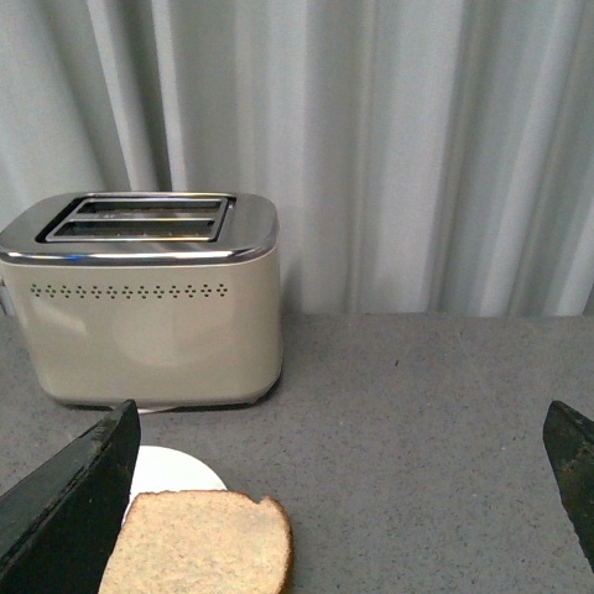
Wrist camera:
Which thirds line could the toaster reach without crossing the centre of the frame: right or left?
left
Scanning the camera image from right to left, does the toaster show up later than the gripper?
yes
